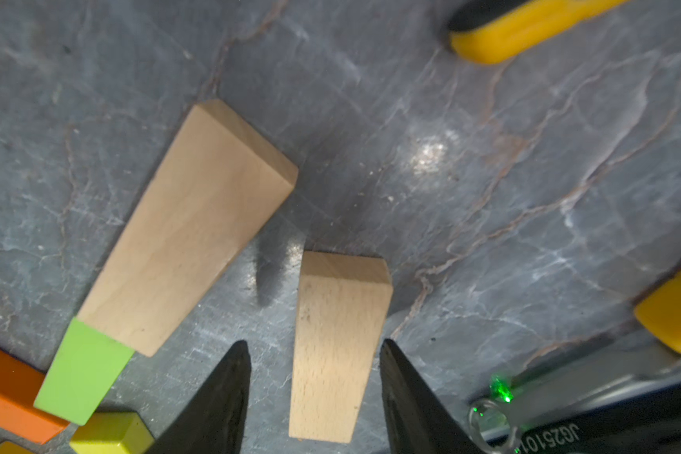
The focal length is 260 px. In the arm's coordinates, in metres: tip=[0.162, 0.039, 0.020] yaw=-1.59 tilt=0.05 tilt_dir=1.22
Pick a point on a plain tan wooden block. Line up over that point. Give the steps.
Plain tan wooden block: pixel (336, 341)
Going straight down, the gripper lands at: (318, 353)
Gap right in the image: about 0.007 m
Gap up in the image: about 0.006 m
Image right, in the arm's axes = (cos(yaw), sin(yaw)) = (cos(-1.59), sin(-1.59)) = (-0.019, -1.000)
Image up, in the arm's axes = (-sin(yaw), cos(yaw)) = (1.000, -0.019)
Move = gap right * image right + gap up * image up = 0.007 * (-0.019, -1.000) + 0.006 * (1.000, -0.019) = (0.006, -0.007) m
Target = tip + move = (0.162, 0.039) + (0.006, -0.007) = (0.168, 0.032) m
Length of the move = sqrt(0.006^2 + (-0.007)^2) = 0.009 m
Already lined up (within 0.02 m)? 0.009 < 0.02, so yes
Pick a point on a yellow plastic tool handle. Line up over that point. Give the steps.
Yellow plastic tool handle: pixel (517, 37)
Going straight down, the gripper lands at: (318, 353)
Gap right in the image: about 0.038 m
Gap up in the image: about 0.094 m
Image right, in the arm's axes = (cos(yaw), sin(yaw)) = (cos(-1.59), sin(-1.59)) = (-0.019, -1.000)
Image up, in the arm's axes = (-sin(yaw), cos(yaw)) = (1.000, -0.019)
Move = gap right * image right + gap up * image up = 0.038 * (-0.019, -1.000) + 0.094 * (1.000, -0.019) = (0.093, -0.040) m
Target = tip + move = (0.162, 0.039) + (0.093, -0.040) = (0.255, -0.001) m
Length of the move = sqrt(0.093^2 + (-0.040)^2) = 0.101 m
Already lined up (within 0.02 m)? 0.101 >= 0.02, so no
